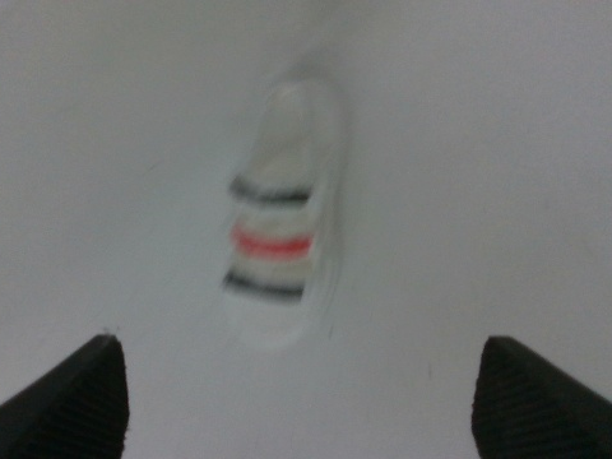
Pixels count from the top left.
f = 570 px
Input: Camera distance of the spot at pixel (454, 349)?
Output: 0.272 m
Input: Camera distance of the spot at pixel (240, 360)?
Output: 0.293 m
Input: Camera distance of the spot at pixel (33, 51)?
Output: 0.354 m
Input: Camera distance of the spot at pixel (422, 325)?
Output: 0.276 m
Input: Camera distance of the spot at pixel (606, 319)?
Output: 0.260 m
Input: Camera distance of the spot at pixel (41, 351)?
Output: 0.323 m
